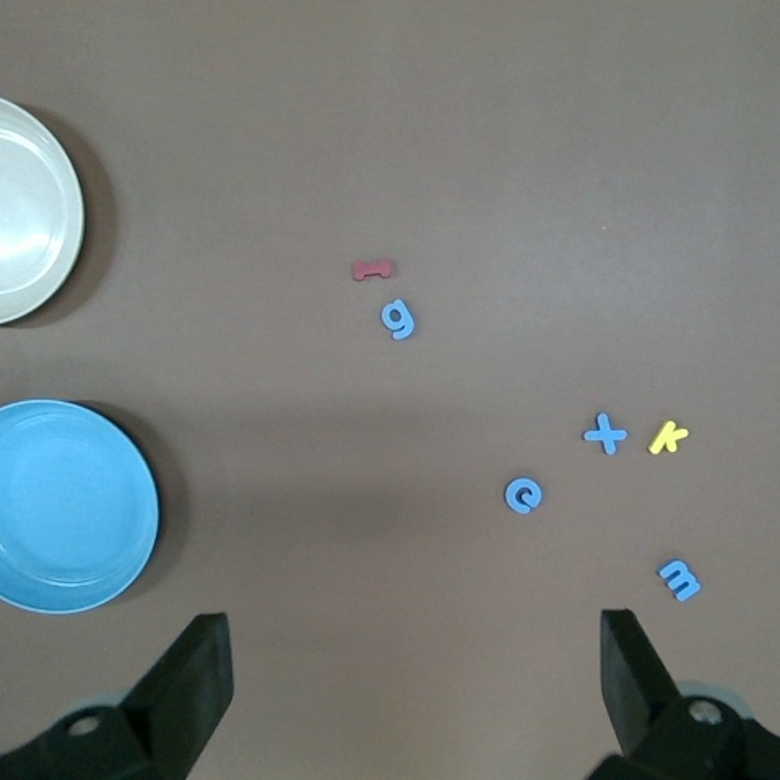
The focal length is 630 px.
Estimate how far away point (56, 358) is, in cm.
57.8
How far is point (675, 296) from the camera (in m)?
0.56
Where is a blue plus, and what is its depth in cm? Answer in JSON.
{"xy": [605, 434], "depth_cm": 56.8}
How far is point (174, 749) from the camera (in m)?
0.12
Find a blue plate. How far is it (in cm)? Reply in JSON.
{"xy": [49, 488], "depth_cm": 58.2}
